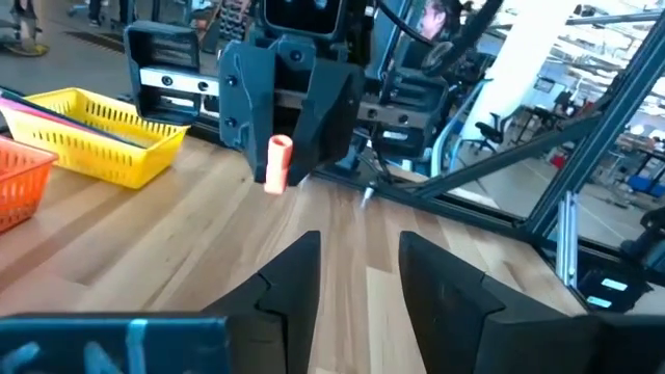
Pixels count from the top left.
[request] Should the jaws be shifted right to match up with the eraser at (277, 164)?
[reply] no
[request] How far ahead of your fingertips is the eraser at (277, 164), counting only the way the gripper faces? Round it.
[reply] 5 cm
